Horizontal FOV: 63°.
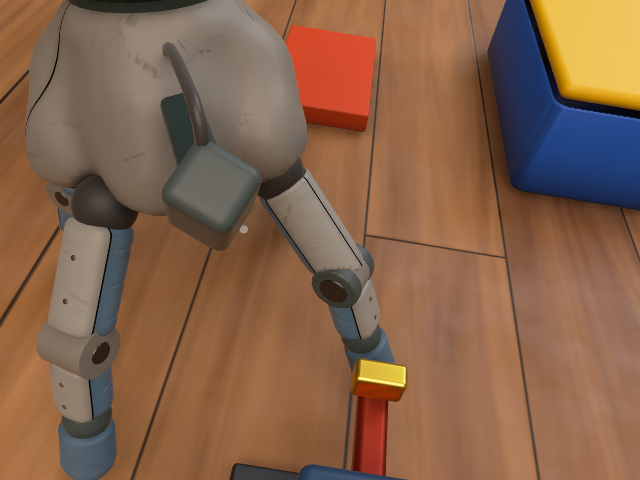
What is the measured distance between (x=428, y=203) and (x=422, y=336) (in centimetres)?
11.7

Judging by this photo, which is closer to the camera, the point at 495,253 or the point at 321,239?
the point at 321,239

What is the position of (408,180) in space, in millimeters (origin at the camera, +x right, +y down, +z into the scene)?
(69, -46, 409)

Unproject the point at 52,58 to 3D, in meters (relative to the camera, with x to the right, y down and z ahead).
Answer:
(-0.090, -0.061, 0.177)

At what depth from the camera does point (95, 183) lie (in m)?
0.183

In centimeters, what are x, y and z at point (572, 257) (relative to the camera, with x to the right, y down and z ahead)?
(18.0, 1.2, 37.4)

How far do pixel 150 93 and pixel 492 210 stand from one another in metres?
0.300

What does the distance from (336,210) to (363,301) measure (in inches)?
6.39

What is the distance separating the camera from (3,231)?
335 millimetres

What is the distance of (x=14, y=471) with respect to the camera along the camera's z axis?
24.5cm

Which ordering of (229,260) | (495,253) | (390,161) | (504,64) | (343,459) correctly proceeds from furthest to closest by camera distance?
(504,64) → (390,161) → (495,253) → (229,260) → (343,459)

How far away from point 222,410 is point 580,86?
30.2cm

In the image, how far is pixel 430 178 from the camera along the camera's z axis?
1.356ft

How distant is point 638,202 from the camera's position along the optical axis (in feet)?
1.328

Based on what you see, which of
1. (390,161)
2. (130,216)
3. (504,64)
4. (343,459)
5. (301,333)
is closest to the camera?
(130,216)

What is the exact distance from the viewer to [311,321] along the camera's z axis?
0.316 m

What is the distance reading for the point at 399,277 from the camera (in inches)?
13.59

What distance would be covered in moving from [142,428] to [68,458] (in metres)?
0.054

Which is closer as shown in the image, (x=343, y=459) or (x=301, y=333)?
(x=343, y=459)

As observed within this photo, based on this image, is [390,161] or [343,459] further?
[390,161]

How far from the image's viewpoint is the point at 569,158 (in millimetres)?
382

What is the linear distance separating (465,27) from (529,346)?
40.6 centimetres

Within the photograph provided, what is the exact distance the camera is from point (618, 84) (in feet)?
1.152
